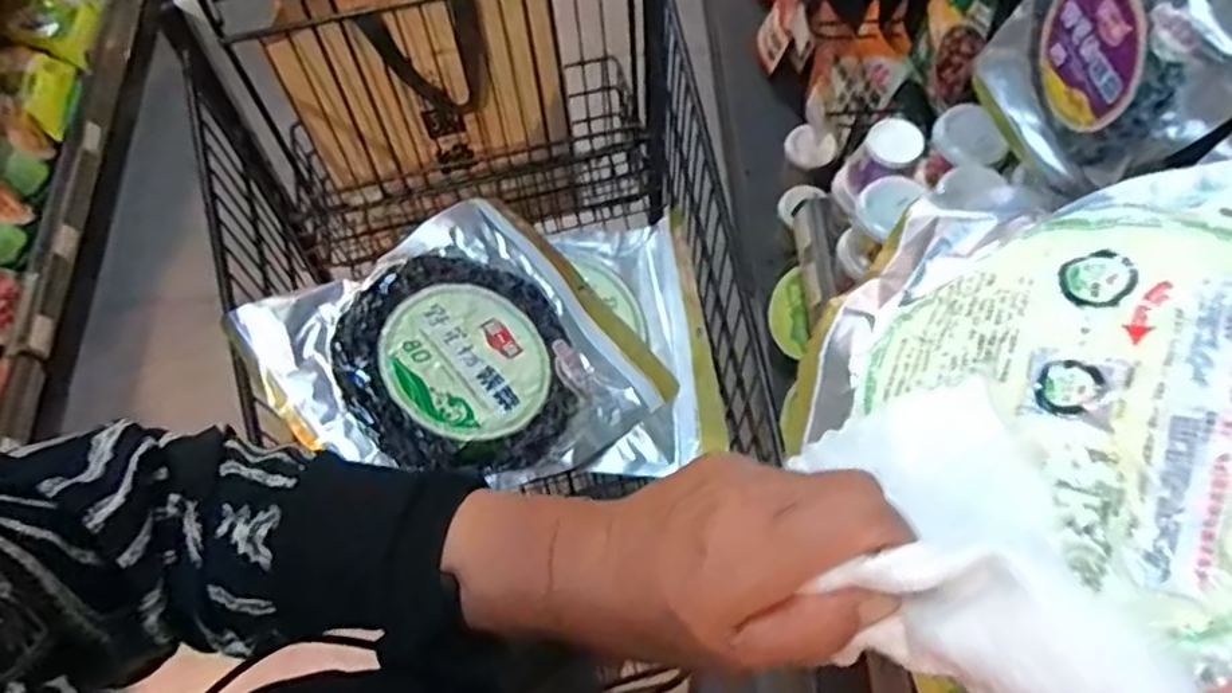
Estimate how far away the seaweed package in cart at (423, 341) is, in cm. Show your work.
Edges: (297, 442), (601, 298)
Real size ≈ 28.8 cm
Size in the image = √((601 - 297)² + (442 - 298)²) = 336 px
Focal length ≈ 790 px
Depth = focal length · real size / size in the image = 790 · 28.8 / 336 = 67.7 cm
